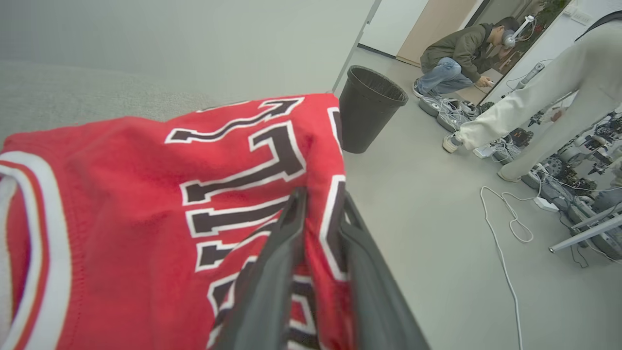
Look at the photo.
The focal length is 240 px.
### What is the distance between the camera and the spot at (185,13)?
55.7 cm.

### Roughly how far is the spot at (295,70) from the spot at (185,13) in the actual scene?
36.6 cm.

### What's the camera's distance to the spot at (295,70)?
82.8 cm.

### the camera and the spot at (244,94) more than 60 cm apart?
Yes.

